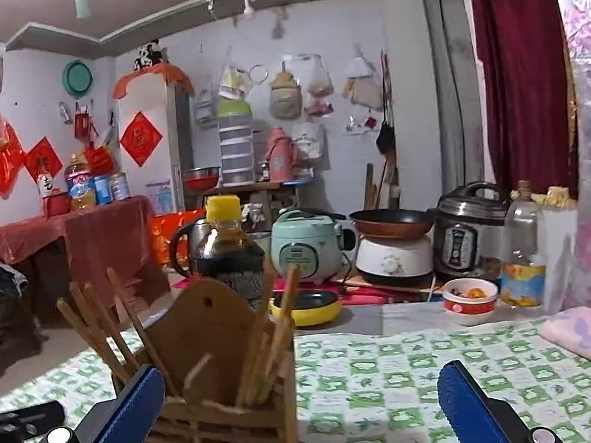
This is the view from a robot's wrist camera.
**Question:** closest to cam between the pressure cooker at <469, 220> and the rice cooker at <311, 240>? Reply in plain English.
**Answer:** In the comparison between the pressure cooker at <469, 220> and the rice cooker at <311, 240>, the closer to the camera is the pressure cooker.

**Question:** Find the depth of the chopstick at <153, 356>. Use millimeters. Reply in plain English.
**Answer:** Relative to the camera, the chopstick at <153, 356> sits at a depth of 278mm.

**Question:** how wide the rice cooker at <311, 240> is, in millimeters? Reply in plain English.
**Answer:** From the image, the width of the rice cooker at <311, 240> is estimated at 216mm.

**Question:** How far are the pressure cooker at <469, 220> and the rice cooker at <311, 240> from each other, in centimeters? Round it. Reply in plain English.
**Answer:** The pressure cooker at <469, 220> and the rice cooker at <311, 240> are 44cm apart.

